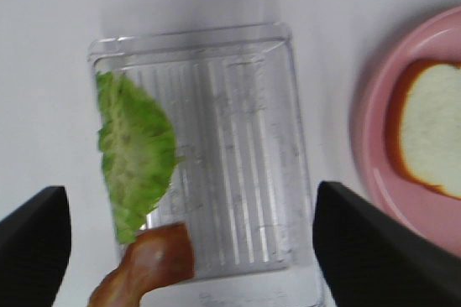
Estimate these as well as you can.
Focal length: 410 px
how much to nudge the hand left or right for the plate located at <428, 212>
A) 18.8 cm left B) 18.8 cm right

B) 18.8 cm right

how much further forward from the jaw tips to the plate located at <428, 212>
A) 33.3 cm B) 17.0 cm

B) 17.0 cm

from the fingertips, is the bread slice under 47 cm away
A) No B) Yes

B) Yes

